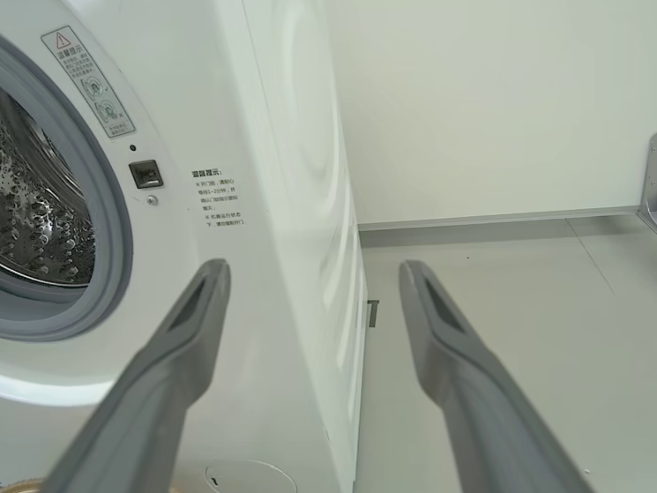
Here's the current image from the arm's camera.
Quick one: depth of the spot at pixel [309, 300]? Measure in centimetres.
Approximately 40.7 centimetres.
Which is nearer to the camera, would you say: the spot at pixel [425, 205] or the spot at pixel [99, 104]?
The spot at pixel [99, 104] is the nearer one.
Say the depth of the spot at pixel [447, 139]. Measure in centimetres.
The camera is 90.7 centimetres from the spot at pixel [447, 139].
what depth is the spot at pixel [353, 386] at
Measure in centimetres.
It's 62.1 centimetres away.
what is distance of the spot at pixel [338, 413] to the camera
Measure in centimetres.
Maybe 49.7 centimetres.
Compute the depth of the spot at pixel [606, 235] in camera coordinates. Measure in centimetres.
The camera is 99.2 centimetres from the spot at pixel [606, 235].
